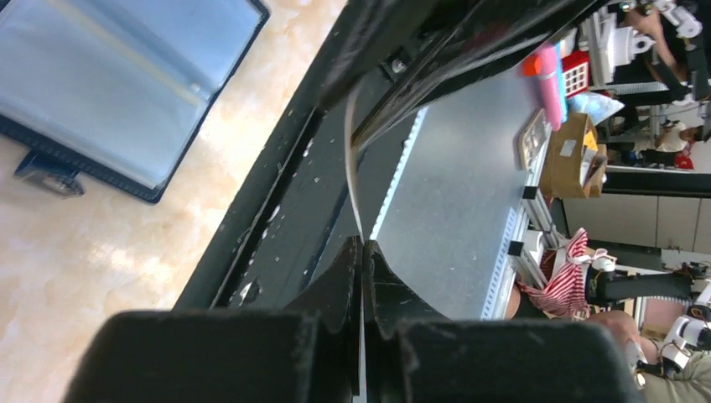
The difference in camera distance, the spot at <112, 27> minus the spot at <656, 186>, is -3826 millimetres.
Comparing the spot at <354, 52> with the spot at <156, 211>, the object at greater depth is the spot at <156, 211>.
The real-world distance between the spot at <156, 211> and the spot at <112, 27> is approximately 104 millimetres.
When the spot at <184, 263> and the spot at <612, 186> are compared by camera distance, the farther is the spot at <612, 186>.
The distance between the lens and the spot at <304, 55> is 302 millimetres.
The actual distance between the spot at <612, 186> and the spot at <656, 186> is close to 413 millimetres.
